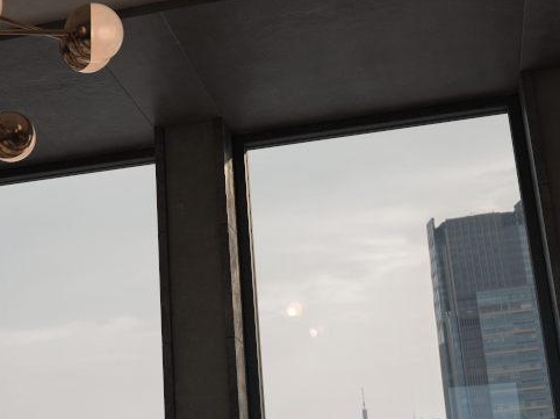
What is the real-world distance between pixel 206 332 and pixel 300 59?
4.72 ft

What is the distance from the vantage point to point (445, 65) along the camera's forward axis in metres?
5.15

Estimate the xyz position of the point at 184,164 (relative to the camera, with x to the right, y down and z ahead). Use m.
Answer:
(-0.52, -0.24, 5.49)

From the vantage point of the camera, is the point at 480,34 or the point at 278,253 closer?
the point at 480,34

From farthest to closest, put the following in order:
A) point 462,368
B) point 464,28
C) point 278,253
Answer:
point 278,253
point 462,368
point 464,28

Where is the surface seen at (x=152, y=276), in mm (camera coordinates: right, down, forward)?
(-701, 372, 5616)

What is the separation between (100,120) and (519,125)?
2190mm

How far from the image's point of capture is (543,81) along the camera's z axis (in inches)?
208

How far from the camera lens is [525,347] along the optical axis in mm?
5152

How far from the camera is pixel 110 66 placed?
4.86 metres

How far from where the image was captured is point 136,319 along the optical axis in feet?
18.2

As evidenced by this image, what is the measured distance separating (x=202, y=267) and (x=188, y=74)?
1.00 m

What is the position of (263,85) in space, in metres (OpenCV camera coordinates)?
(-0.09, -0.62, 5.19)

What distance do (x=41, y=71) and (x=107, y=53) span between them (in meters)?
1.71

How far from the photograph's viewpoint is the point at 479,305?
17.2 feet

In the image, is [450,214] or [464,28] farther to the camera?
[450,214]

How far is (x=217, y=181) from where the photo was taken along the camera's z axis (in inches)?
212

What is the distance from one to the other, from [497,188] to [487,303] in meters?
0.61

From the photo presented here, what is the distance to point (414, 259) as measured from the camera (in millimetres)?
5388

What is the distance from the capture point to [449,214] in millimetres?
5427

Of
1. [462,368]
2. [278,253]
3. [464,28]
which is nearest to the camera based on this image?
[464,28]

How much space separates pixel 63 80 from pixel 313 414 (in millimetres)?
2093
